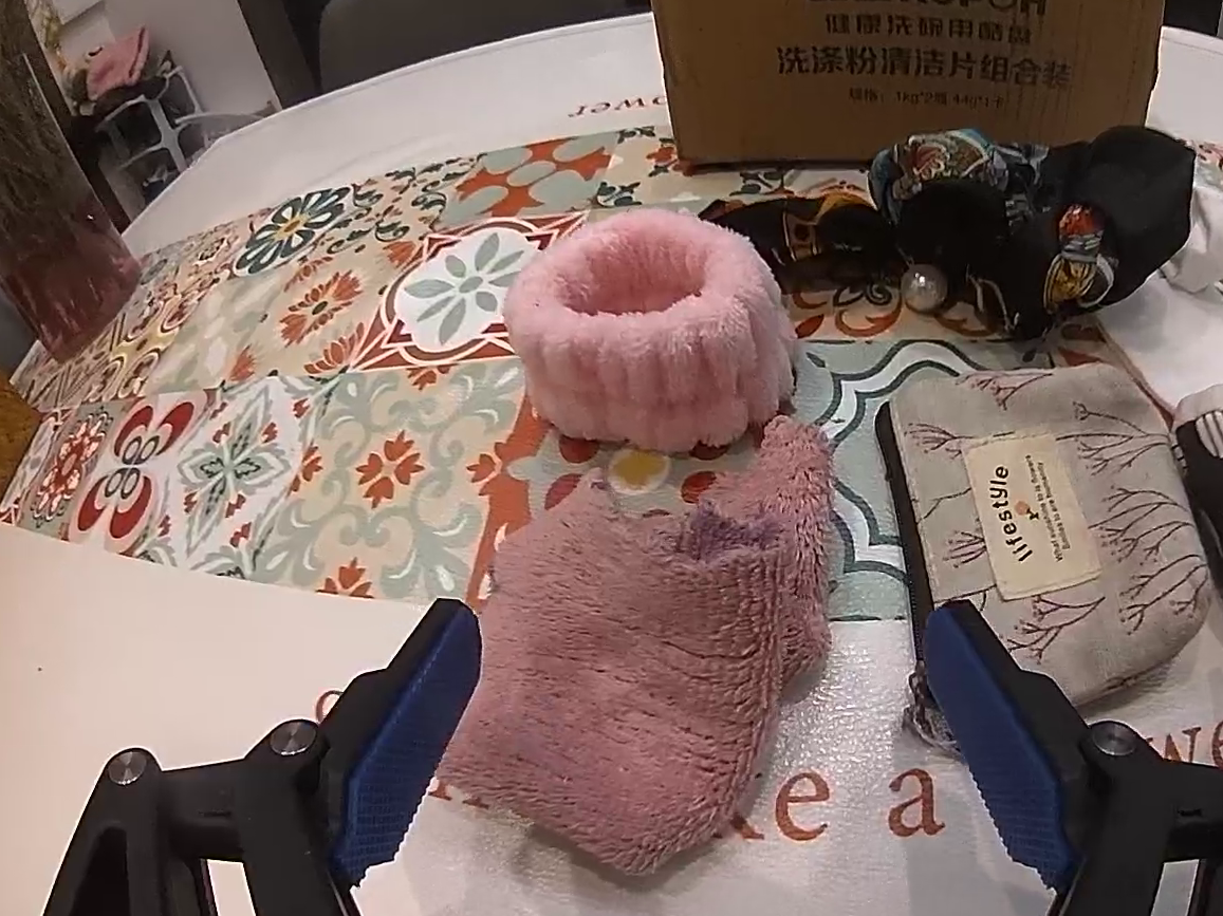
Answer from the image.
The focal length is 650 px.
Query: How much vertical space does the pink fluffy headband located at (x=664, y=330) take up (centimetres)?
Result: It's 5.1 cm tall.
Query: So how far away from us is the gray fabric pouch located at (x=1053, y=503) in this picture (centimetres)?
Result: It's 15.2 cm away.
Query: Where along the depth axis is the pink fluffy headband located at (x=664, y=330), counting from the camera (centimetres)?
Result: 15.9 cm from the camera.
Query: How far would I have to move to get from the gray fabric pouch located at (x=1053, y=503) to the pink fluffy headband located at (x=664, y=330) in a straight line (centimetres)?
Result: I'd say 11.1 cm.
